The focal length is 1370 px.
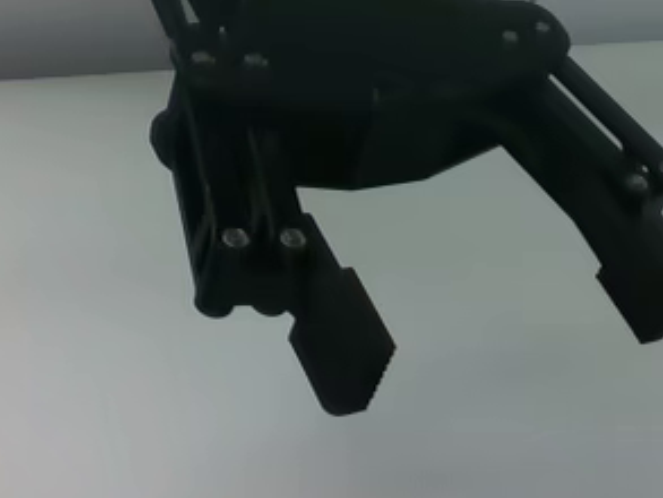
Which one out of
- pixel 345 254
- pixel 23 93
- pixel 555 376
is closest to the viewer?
pixel 555 376

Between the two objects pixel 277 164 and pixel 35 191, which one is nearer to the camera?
pixel 277 164

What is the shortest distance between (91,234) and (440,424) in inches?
7.93

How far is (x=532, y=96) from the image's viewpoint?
0.30m

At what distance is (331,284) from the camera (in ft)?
0.91

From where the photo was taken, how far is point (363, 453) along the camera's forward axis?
0.47 meters

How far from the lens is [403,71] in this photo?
286 mm

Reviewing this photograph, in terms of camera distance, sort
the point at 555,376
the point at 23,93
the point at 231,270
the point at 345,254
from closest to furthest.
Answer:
the point at 231,270 → the point at 555,376 → the point at 345,254 → the point at 23,93

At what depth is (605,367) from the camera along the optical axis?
0.52 m

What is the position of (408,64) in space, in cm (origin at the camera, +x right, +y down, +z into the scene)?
(1.6, -3.9, 28.7)

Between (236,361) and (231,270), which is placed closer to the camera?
(231,270)

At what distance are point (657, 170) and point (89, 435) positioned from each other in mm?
256

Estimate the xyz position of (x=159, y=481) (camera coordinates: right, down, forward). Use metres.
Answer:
(-0.057, 0.076, 0.464)

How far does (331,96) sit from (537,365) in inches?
10.34

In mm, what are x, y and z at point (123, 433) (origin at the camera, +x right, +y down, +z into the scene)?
(-72, 64, 486)

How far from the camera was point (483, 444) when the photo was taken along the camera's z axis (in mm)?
478

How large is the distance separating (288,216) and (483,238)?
0.33 m

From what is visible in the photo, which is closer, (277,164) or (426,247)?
(277,164)

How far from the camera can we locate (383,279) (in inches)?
22.66

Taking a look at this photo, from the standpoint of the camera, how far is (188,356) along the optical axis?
0.53 metres

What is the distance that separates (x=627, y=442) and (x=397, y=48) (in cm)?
23.6

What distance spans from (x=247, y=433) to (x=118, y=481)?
48 millimetres

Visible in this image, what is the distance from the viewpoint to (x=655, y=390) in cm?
50.4
